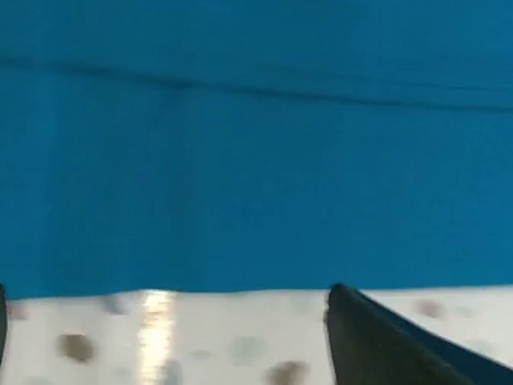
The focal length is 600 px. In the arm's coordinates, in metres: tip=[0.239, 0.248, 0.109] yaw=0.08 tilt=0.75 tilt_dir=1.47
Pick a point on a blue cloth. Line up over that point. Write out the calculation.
Blue cloth: pixel (241, 72)
Where the gripper would land: (128, 240)
Error right in the picture ≈ 0.045 m
Error up in the picture ≈ 0.067 m
Picture right, in the arm's axes = (cos(yaw), sin(yaw)) = (cos(0.08), sin(0.08)) = (0.997, 0.080)
Picture up, in the arm's axes = (-sin(yaw), cos(yaw)) = (-0.080, 0.997)
Move = error right × picture right + error up × picture up = 0.045 × (0.997, 0.080) + 0.067 × (-0.080, 0.997) = (0.040, 0.070) m
New position = tip + move = (0.239, 0.248) + (0.040, 0.070) = (0.279, 0.318) m
Length of the move = √(0.040² + 0.070²) = 0.081 m
Lined up before moving (within 0.02 m)? 0.081 ≥ 0.02, so no
